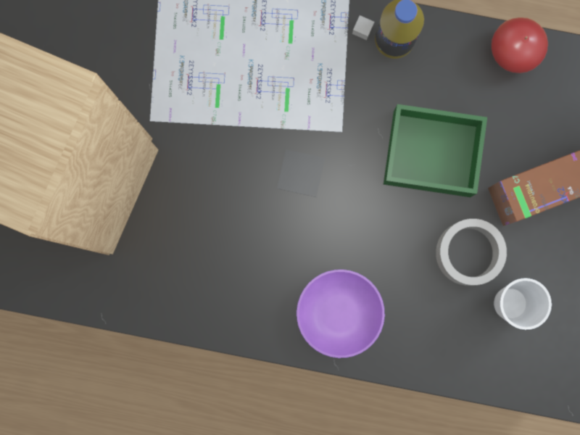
Please determine how far apart the bowl at (340, 313) and the cup at (523, 304) are. Tell me briefly. -> Going straight from the bowl at (340, 313) to the cup at (523, 304) covers 0.28 m.
Give me the direct distance from the bottle at (399, 28) to pixel (85, 304). Tell me briefly. -> Straight-line distance, the bottle at (399, 28) to pixel (85, 304): 0.62 m.
How far is pixel (527, 29) away from pixel (465, 153)? Tell me briefly. -> distance from pixel (527, 29) to pixel (465, 153) is roughly 0.21 m
Give the depth of the bowl at (340, 313) relative to the camera. Tell me briefly. -> The bowl at (340, 313) is at a depth of 1.57 m.
Tell me how far into the scene the cup at (523, 304) sits, measured from the camera. Tell me briefly. -> The z-distance from the camera to the cup at (523, 304) is 1.57 m.
What is the distance between the camera and the bottle at (399, 28)? Tell me briefly. -> The bottle at (399, 28) lies at roughly 1.48 m from the camera.
